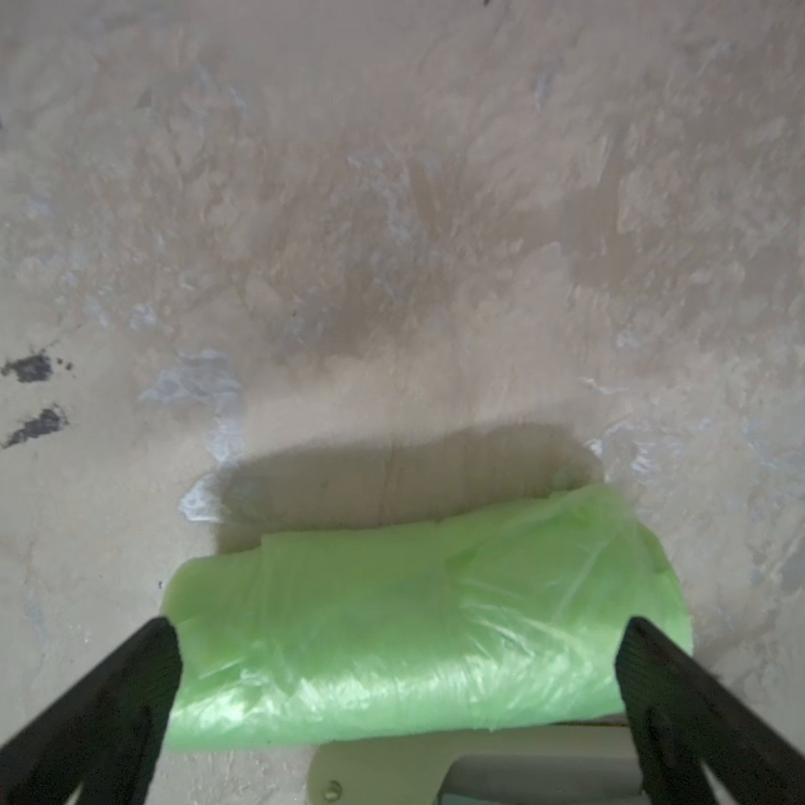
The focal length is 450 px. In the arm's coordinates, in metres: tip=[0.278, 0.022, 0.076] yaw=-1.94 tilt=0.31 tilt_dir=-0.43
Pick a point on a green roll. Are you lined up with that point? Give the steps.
Green roll: at (452, 624)
Going straight down, the gripper lands at: (396, 560)
Offset right in the picture ≈ 0.015 m
Offset up in the picture ≈ -0.011 m
Picture right, in the arm's axes = (cos(yaw), sin(yaw)) = (cos(-1.94), sin(-1.94)) = (-0.361, -0.933)
Picture up, in the arm's axes = (-sin(yaw), cos(yaw)) = (0.933, -0.361)
Move = offset right × picture right + offset up × picture up = 0.015 × (-0.361, -0.933) + (-0.011) × (0.933, -0.361) = (-0.016, -0.010) m
Goal = tip + move = (0.278, 0.022) + (-0.016, -0.010) = (0.262, 0.012) m
Distance to move = √((-0.016)² + (-0.010)²) = 0.019 m
Lined up (within 0.02 m)? 0.019 < 0.02, so yes
